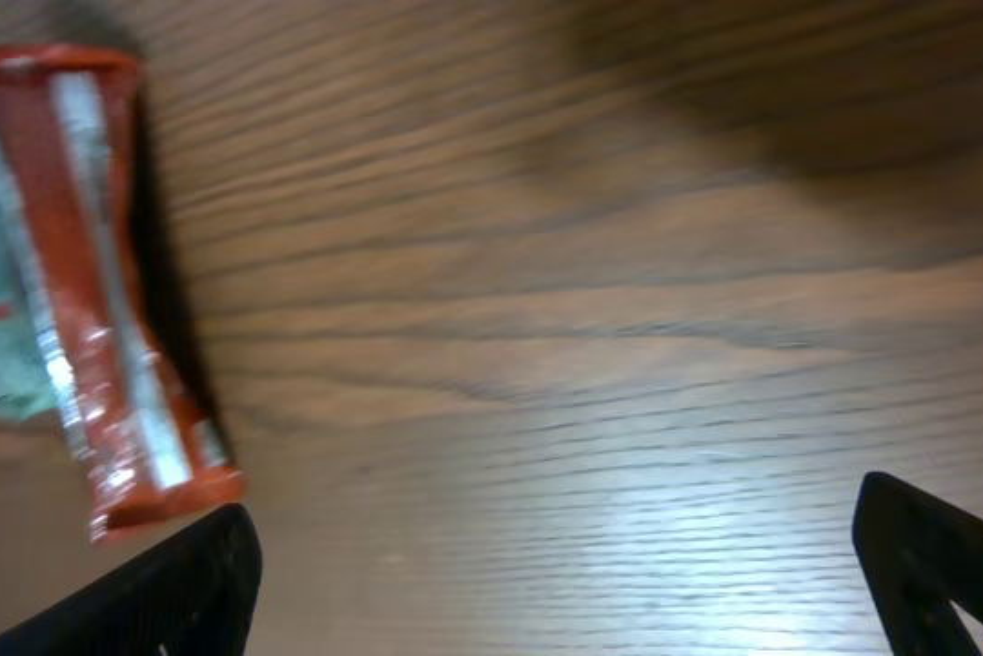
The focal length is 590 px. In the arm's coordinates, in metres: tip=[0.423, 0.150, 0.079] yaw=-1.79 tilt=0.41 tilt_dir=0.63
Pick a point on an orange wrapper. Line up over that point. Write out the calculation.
Orange wrapper: at (48, 93)
Spot straight below the gripper: (630, 397)
Gap right in the picture ≈ -0.184 m
Gap up in the picture ≈ 0.092 m
Picture right, in the arm's axes = (cos(yaw), sin(yaw)) = (cos(-1.79), sin(-1.79)) = (-0.217, -0.976)
Picture up, in the arm's axes = (-sin(yaw), cos(yaw)) = (0.976, -0.217)
Move = gap right × picture right + gap up × picture up = -0.184 × (-0.217, -0.976) + 0.092 × (0.976, -0.217) = (0.130, 0.160) m
New position = tip + move = (0.423, 0.150) + (0.130, 0.160) = (0.553, 0.310) m
Distance to move = √(0.130² + 0.160²) = 0.206 m
Lined up before moving (within 0.02 m)? 0.206 ≥ 0.02, so no
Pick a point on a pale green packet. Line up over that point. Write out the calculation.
Pale green packet: at (4, 372)
Spot straight below the gripper: (630, 397)
Gap right in the picture ≈ -0.213 m
Gap up in the picture ≈ -0.001 m
Picture right, in the arm's axes = (cos(yaw), sin(yaw)) = (cos(-1.79), sin(-1.79)) = (-0.217, -0.976)
Picture up, in the arm's axes = (-sin(yaw), cos(yaw)) = (0.976, -0.217)
Move = gap right × picture right + gap up × picture up = -0.213 × (-0.217, -0.976) + (-0.001) × (0.976, -0.217) = (0.045, 0.208) m
New position = tip + move = (0.423, 0.150) + (0.045, 0.208) = (0.468, 0.358) m
Distance to move = √(0.045² + 0.208²) = 0.213 m
Lined up before moving (within 0.02 m)? 0.213 ≥ 0.02, so no
